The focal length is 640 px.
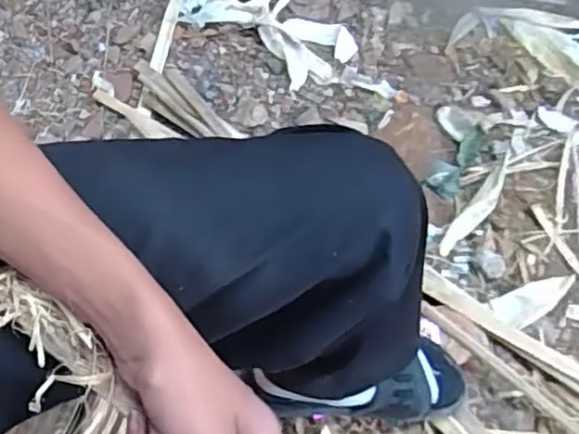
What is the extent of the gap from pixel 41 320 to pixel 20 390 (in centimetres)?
7.8

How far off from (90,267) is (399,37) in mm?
942

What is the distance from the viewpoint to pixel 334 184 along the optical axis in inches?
15.89

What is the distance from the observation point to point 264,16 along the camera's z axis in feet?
3.674

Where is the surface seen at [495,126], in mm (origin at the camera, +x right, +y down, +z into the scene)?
(309, -151, 1109)

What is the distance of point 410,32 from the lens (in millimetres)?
1184

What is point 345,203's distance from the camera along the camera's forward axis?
0.403 meters

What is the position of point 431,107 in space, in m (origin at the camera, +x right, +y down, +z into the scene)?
(0.218, -0.185, 1.115)

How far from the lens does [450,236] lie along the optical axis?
1006 millimetres

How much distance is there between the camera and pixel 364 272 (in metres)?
0.419

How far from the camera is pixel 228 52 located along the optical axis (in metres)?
1.101

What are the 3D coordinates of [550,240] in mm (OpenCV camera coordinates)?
(350, 23, 1041)

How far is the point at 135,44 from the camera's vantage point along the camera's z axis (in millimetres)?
1058

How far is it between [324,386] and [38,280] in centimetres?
41.1

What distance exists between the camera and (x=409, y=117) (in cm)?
109.5
